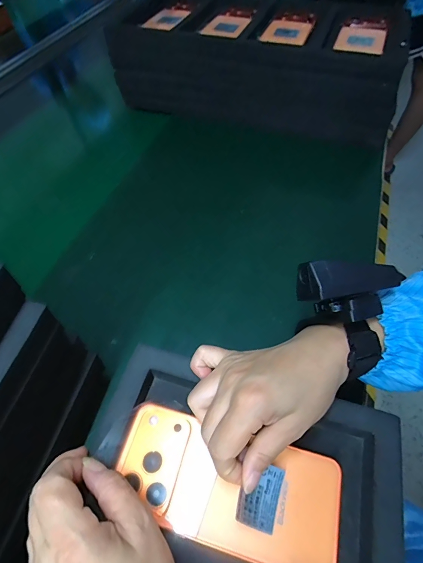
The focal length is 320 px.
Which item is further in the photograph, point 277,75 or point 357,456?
point 277,75

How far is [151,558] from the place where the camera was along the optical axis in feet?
0.58

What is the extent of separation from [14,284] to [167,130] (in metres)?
0.52

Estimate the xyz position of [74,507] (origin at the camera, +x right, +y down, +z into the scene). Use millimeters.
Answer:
(-74, 122, 174)

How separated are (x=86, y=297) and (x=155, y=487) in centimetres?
23.0

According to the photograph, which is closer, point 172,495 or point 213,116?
point 172,495

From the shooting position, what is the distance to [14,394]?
19.8 cm

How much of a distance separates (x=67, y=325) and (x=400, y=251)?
1.39 metres

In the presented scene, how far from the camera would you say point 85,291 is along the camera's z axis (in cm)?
39.5

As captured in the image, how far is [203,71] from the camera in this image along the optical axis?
549mm

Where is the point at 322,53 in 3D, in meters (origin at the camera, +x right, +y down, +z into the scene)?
(0.164, -0.338, 0.480)

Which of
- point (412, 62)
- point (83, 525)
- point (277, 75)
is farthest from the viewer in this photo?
point (412, 62)

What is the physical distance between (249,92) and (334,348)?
1.604ft

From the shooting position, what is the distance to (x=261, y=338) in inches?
14.17

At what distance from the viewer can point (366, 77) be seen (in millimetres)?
460

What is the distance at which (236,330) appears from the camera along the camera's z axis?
0.36 meters

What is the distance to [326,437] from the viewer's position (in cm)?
26.1

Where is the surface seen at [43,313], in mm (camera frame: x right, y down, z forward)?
(-108, 21, 210)

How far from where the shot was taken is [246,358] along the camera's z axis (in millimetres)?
244

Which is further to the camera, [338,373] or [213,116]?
[213,116]

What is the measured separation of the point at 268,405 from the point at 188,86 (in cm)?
56.1

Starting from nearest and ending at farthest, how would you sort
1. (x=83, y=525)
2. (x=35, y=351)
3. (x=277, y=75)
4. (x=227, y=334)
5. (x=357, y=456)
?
(x=83, y=525)
(x=35, y=351)
(x=357, y=456)
(x=227, y=334)
(x=277, y=75)

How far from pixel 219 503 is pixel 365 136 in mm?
528
